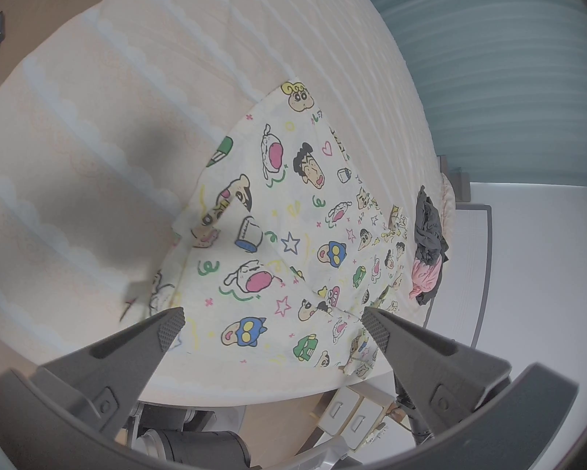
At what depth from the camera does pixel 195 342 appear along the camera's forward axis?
148 millimetres

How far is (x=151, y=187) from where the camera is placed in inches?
4.84

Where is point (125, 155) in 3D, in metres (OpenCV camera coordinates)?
(-0.129, -0.060, 0.105)

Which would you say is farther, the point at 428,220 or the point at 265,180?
the point at 428,220

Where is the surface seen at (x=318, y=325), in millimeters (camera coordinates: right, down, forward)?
(39, 135, 270)

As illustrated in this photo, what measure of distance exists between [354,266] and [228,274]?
0.244m

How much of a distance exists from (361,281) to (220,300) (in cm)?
30.0

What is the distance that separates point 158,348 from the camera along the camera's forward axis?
6.2 centimetres

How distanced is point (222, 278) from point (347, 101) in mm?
361

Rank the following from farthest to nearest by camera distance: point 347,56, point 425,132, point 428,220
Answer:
point 425,132 → point 428,220 → point 347,56

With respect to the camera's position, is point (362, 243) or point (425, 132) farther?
point (425, 132)

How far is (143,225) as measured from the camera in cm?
12.2

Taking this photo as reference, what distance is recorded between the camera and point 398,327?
0.231 ft

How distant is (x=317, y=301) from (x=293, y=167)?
0.174 metres

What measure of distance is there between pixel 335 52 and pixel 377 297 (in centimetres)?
54.1

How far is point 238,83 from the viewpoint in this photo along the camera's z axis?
16.1 cm

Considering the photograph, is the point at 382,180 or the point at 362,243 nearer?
the point at 362,243

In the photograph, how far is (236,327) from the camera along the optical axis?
177 millimetres

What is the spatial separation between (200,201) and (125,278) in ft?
0.293

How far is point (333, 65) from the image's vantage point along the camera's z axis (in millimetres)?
269

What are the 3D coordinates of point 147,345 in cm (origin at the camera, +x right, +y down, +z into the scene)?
(-5.4, 4.4, 5.4)

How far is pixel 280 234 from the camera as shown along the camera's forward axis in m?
0.216

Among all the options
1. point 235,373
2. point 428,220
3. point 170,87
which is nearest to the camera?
point 170,87
